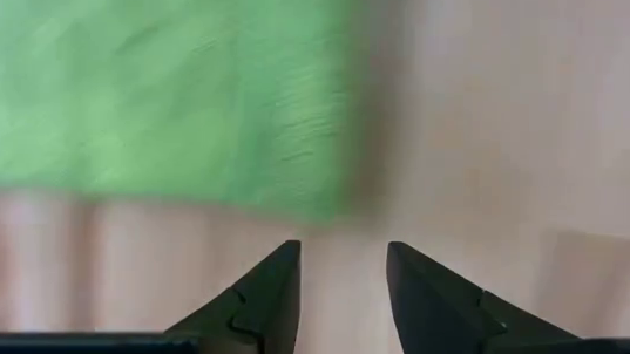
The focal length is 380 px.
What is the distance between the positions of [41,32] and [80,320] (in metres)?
0.12

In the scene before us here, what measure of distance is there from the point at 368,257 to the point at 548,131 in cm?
7.2

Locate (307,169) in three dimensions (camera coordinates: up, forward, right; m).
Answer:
(0.003, 0.135, -0.002)

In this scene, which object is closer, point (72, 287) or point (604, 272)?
point (604, 272)

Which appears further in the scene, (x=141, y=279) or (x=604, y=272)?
(x=141, y=279)

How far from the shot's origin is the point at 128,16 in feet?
0.45

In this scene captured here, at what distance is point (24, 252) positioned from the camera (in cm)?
15.9

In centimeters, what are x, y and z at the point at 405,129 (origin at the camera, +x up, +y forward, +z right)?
(1.6, 12.8, 3.0)

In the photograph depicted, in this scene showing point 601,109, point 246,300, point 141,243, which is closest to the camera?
point 246,300

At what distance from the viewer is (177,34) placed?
0.445 ft

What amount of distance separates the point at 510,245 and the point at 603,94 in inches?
2.16

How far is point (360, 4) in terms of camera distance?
0.12 meters

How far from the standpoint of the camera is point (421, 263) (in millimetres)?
89

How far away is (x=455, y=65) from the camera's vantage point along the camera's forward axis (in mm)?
123

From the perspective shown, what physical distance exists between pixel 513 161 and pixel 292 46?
82 mm

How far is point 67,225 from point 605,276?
201 mm

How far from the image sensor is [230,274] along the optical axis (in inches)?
5.73

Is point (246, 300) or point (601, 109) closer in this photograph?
point (246, 300)

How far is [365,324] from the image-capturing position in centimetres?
13.8

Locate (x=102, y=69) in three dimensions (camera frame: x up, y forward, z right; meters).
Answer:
(0.040, 0.142, -0.079)

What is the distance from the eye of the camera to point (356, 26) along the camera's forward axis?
12.6cm

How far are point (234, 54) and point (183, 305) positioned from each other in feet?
0.32

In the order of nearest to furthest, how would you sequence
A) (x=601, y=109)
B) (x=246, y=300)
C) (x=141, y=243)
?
(x=246, y=300)
(x=601, y=109)
(x=141, y=243)
